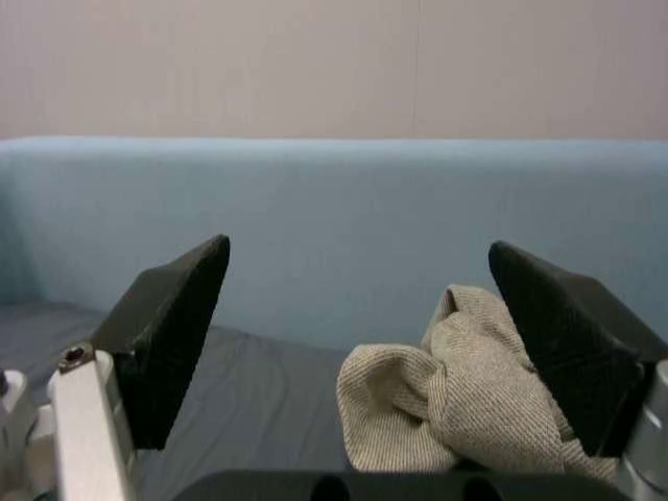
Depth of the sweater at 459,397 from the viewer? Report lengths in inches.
Looks like 16.9in.
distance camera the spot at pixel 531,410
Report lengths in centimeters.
The depth is 39.8cm.
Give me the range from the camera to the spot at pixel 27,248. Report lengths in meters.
The spot at pixel 27,248 sits about 1.026m away.
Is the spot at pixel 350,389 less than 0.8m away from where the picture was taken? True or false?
True.
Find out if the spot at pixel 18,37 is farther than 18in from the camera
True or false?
True.
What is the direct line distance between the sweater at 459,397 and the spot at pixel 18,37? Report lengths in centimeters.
About 146.4cm apart.
